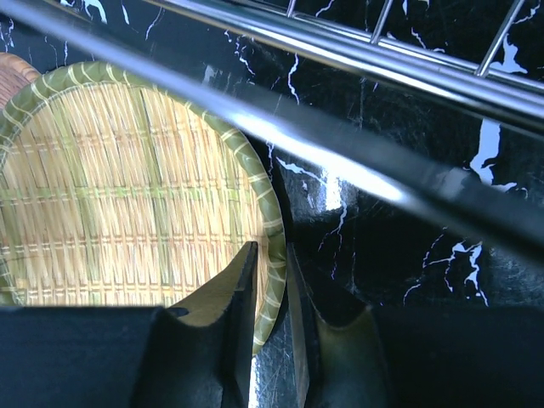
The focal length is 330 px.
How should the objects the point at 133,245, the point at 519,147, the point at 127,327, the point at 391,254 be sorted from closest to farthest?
the point at 127,327
the point at 519,147
the point at 391,254
the point at 133,245

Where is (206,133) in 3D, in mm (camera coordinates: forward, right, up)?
(152, -32, 34)

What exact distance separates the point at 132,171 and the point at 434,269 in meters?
0.146

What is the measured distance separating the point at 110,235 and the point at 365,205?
0.137 meters

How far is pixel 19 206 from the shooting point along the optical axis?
7.36 inches

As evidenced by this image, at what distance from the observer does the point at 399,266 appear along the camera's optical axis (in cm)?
13.0

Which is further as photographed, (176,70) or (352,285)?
(176,70)

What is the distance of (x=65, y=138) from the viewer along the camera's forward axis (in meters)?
0.171

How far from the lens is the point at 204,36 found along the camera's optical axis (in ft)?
0.509

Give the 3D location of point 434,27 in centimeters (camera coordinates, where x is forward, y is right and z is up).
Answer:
(10.9, 5.3, 6.0)

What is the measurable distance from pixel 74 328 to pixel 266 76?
0.431 ft

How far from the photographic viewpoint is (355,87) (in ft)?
0.412

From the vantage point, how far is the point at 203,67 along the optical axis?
15.9cm

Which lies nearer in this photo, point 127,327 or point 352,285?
point 127,327

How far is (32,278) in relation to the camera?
0.636ft

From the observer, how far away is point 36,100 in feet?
0.541

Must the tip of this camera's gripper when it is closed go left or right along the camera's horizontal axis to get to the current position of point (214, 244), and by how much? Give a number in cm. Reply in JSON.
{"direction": "left", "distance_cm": 2.8}

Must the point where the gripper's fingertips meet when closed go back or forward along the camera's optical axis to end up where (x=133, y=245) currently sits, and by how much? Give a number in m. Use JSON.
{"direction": "forward", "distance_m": 0.031}

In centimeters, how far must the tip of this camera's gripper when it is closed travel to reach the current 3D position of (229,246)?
2.5

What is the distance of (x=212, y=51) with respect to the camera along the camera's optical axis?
155 millimetres

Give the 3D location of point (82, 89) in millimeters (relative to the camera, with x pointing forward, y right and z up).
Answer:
(160, -94, 57)

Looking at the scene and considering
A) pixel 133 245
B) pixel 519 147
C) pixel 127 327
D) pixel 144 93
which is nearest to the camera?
pixel 127 327

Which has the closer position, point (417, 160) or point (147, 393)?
point (147, 393)

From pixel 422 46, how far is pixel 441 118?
25mm

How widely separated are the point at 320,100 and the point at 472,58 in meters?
0.053

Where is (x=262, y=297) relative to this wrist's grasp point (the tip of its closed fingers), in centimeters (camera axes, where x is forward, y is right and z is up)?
(0.9, -0.5, -2.3)

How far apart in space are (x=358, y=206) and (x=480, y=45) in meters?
0.067
